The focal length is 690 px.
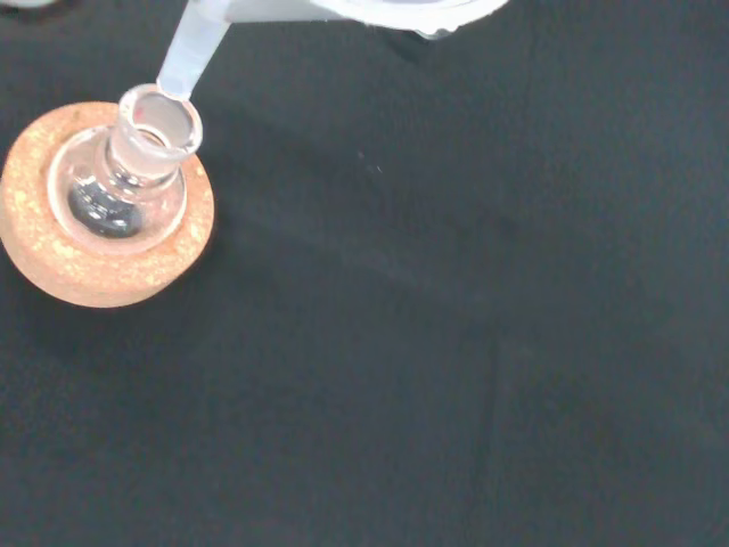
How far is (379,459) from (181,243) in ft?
0.47

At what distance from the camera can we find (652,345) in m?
0.47

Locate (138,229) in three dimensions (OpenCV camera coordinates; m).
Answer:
(-0.088, -0.017, 0.269)

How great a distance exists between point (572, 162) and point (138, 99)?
1.077ft

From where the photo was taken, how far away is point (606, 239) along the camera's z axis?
47.1 centimetres

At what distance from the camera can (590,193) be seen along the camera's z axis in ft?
1.56

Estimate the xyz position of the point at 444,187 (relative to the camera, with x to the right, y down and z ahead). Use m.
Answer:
(0.045, -0.051, 0.406)

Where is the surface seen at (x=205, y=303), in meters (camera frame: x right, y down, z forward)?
(-0.073, 0.013, 0.312)

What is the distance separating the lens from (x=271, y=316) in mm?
327

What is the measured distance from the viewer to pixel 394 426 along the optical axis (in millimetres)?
346

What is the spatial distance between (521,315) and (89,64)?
0.866 feet

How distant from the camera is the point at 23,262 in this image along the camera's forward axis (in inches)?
10.29

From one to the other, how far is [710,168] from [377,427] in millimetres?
384

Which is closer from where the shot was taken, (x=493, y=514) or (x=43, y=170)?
(x=43, y=170)

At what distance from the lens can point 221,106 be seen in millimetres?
342

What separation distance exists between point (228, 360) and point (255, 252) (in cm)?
5.4

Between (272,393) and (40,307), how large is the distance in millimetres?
103

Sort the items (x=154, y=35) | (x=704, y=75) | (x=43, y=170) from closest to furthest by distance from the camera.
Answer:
(x=43, y=170), (x=154, y=35), (x=704, y=75)

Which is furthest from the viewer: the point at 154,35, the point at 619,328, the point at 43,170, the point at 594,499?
the point at 619,328

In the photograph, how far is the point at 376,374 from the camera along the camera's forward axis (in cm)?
34.9

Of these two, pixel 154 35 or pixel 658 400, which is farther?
pixel 658 400

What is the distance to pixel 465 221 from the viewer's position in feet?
1.34

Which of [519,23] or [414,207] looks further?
[519,23]
